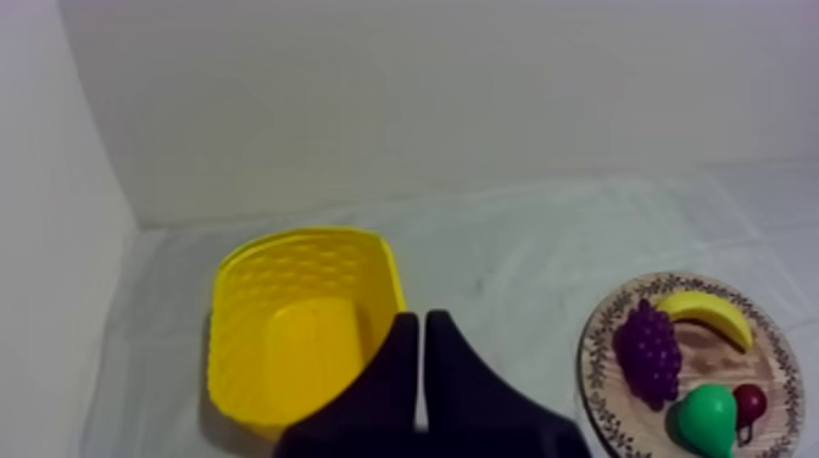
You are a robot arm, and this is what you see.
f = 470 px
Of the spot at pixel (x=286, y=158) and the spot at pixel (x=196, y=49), the spot at pixel (x=286, y=158) is lower.
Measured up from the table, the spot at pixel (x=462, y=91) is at 0.17 m.
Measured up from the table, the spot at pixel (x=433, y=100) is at 0.16 m.
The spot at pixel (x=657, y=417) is 0.00 m above the table.
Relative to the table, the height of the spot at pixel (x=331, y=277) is 0.04 m.
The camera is 0.47 m above the table.
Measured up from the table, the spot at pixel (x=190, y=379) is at 0.00 m.
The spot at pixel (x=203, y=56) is 0.27 m above the table.
